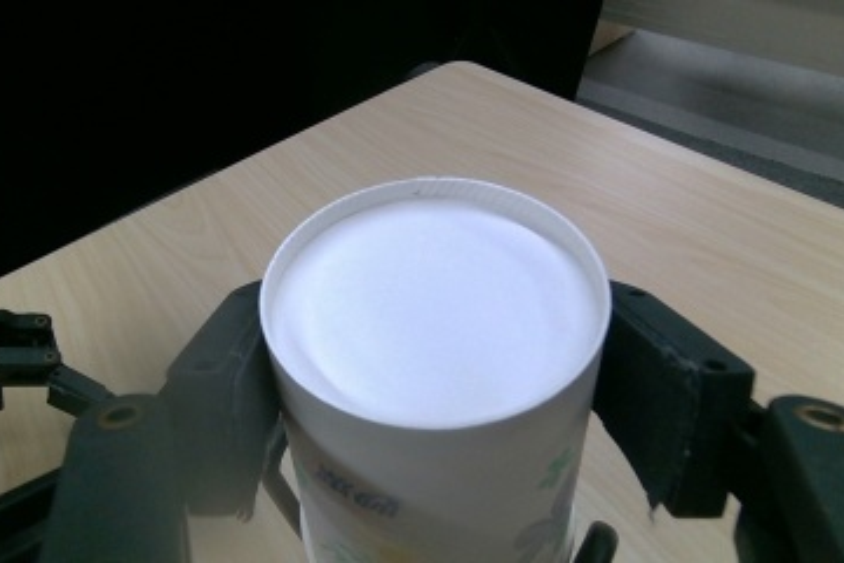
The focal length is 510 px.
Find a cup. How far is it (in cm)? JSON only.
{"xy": [434, 299], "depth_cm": 8.1}
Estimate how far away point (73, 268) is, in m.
0.399
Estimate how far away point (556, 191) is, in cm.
39.5
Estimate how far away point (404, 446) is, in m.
0.065
